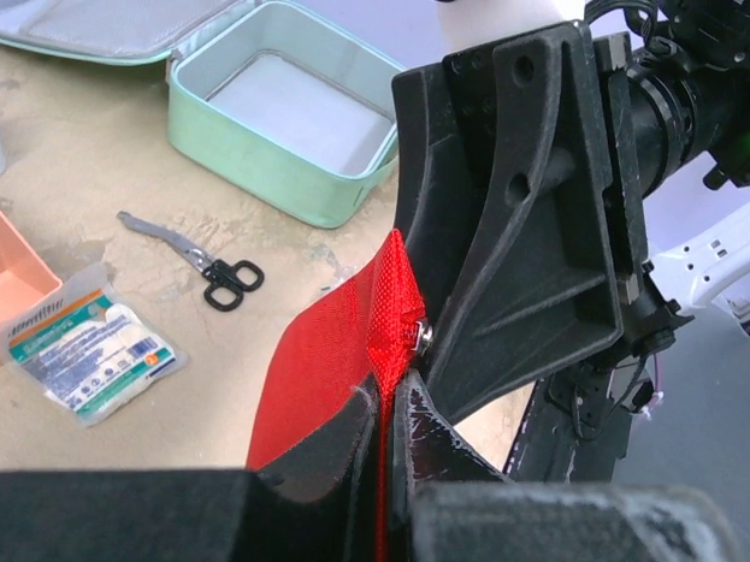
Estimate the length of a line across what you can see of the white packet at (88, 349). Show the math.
Actual span: about 10.0 cm
Opposite edges: (52, 295), (124, 402)
Span in pixels = sqrt((124 - 52)^2 + (402 - 295)^2) = 129 px
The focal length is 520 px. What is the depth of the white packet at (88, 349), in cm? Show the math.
Distance from the camera = focal length * actual span / span in pixels = 520 * 10.0 / 129 = 40.3 cm
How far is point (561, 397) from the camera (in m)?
0.58
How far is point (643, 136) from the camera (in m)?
0.18
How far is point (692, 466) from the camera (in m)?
0.61
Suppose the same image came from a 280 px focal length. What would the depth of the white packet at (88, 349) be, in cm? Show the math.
Distance from the camera = focal length * actual span / span in pixels = 280 * 10.0 / 129 = 21.7 cm
